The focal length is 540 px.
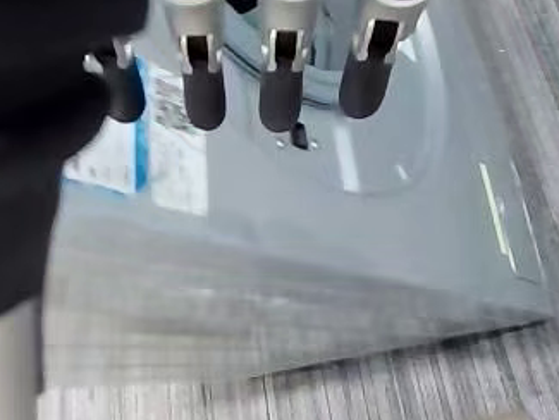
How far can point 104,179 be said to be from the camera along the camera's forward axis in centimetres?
19.4

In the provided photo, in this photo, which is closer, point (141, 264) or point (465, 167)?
point (141, 264)

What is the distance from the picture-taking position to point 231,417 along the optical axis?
0.906 meters

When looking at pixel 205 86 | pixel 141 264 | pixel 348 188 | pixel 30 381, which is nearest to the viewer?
pixel 30 381

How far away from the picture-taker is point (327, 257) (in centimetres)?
29.4

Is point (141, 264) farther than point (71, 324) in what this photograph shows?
No

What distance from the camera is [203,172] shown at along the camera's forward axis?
0.240 meters

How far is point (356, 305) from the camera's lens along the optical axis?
39.8 centimetres

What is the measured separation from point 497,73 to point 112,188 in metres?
0.630

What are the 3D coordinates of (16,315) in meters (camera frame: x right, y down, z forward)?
(-0.033, 0.013, 0.066)

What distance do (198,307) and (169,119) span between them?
5.18 inches

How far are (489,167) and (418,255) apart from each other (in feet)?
0.811

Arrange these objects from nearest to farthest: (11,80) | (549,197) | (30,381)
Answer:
(11,80)
(30,381)
(549,197)

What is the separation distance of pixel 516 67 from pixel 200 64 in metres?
0.627

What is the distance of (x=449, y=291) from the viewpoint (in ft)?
1.337

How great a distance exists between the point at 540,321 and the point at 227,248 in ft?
1.589

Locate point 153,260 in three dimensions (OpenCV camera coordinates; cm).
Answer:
(-5.4, 2.2, 23.2)

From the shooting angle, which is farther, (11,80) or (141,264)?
(141,264)

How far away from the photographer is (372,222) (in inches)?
13.65

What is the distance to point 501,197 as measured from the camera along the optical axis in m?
0.578

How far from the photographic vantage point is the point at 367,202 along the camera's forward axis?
0.350 m

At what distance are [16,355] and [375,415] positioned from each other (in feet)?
2.317

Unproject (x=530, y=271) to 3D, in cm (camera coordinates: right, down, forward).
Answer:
(26.2, 6.4, 56.3)
